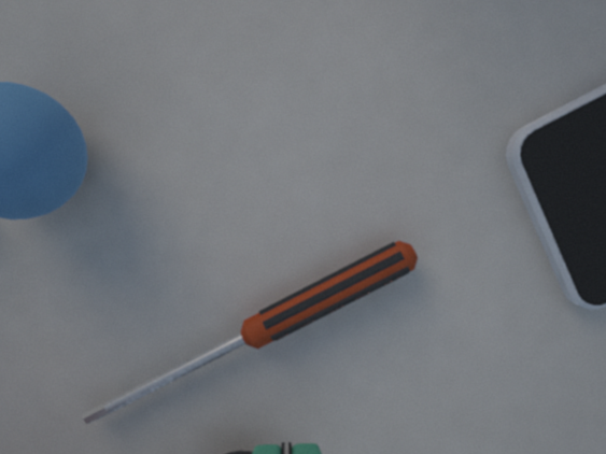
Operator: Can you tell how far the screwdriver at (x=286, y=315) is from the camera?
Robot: 16.7 centimetres
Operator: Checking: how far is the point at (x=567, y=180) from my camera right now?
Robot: 16.9 centimetres
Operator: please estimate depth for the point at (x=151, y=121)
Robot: 17.0 centimetres
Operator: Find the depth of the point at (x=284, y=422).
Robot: 18.6 centimetres
